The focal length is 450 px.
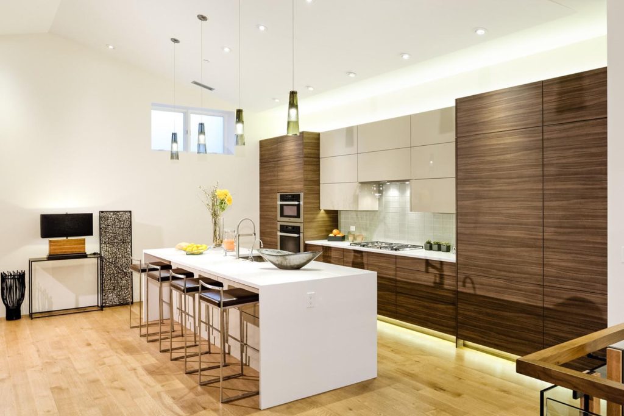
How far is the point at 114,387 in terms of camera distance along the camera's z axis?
3.52m

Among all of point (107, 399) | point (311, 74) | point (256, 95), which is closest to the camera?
point (107, 399)

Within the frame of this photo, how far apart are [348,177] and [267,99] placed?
187 cm

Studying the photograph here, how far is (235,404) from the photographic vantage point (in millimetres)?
3215

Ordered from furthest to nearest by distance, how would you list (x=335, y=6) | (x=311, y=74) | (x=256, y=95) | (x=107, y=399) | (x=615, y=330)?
(x=256, y=95)
(x=311, y=74)
(x=335, y=6)
(x=107, y=399)
(x=615, y=330)

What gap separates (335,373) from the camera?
345cm

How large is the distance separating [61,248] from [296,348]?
410 centimetres

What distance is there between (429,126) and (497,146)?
3.17 feet

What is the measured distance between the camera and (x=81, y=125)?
20.4 feet

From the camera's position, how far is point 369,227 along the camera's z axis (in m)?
6.23

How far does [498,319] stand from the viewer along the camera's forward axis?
4051 millimetres

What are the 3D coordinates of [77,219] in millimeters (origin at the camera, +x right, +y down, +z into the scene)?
(-3094, 157, 6004)

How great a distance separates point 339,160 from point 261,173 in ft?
6.15

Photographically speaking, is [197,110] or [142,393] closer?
[142,393]

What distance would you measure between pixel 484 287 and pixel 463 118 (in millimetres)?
1598

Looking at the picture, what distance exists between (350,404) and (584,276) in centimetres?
200

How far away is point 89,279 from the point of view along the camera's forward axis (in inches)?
249

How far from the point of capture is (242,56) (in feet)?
17.9

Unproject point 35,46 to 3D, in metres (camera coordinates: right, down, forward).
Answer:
(-3.59, -2.10, 5.90)

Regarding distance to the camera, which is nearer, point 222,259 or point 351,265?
point 222,259

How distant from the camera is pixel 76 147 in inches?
244

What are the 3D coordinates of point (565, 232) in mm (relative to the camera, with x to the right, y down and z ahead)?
(1987, 193, 3559)

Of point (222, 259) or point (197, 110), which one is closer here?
point (222, 259)
